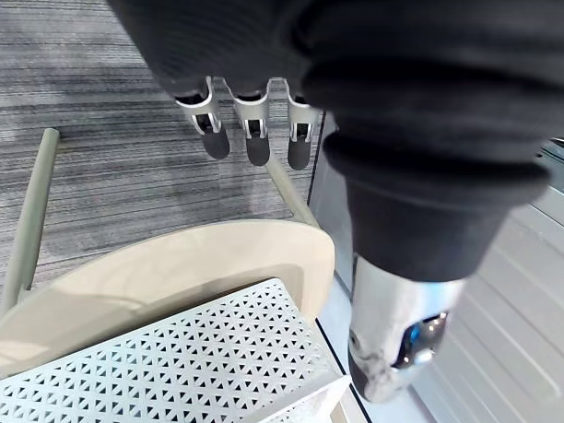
**How far is the spot at <240, 166> from me, looking through this camera?**
702 millimeters

**Measure how much further back the spot at <457, 334> is relative to the spot at <110, 308>.**
175 millimeters

**So is the beige seat located at <171, 276> further from the camera than 200 millimeters, would you say? (yes/no)**
yes

**How much distance separates the camera from the spot at <450, 369>?**
457 millimeters

